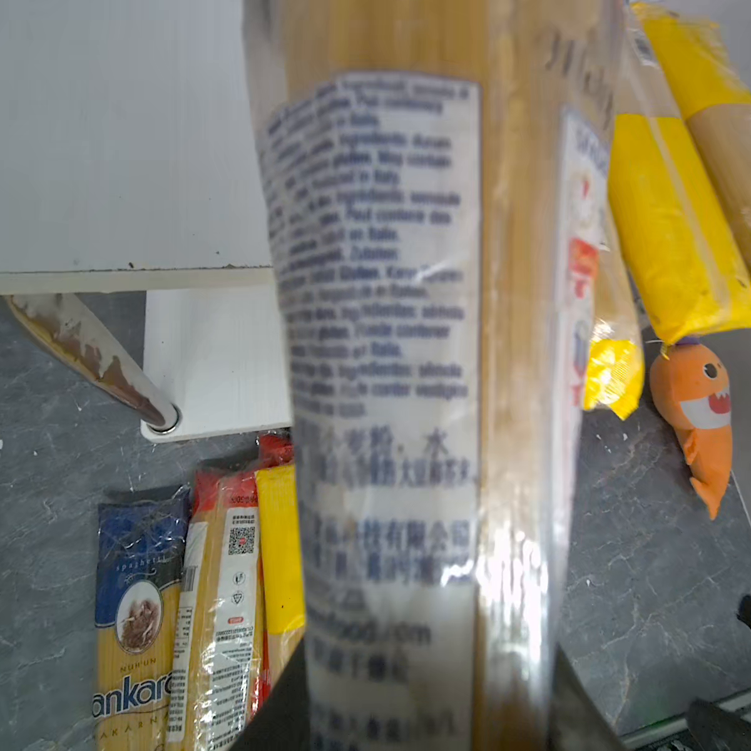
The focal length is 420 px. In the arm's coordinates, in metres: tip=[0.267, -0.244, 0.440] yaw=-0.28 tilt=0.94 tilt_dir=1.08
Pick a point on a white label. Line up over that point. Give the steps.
White label: at (368, 154)
Spot straight below the gripper: (425, 600)
Gap right in the image: about -0.027 m
Gap up in the image: about 0.046 m
Image right, in the arm's axes = (cos(yaw), sin(yaw)) = (cos(-0.28), sin(-0.28)) = (0.961, -0.276)
Image up, in the arm's axes = (-sin(yaw), cos(yaw)) = (0.276, 0.961)
Move = gap right * image right + gap up * image up = -0.027 * (0.961, -0.276) + 0.046 * (0.276, 0.961) = (-0.013, 0.052) m
New position = tip + move = (0.267, -0.244) + (-0.013, 0.052) = (0.254, -0.192) m
Distance to move = sqrt((-0.013)^2 + 0.052^2) = 0.054 m
Lined up before the move (within 0.02 m)? 0.054 >= 0.02, so no
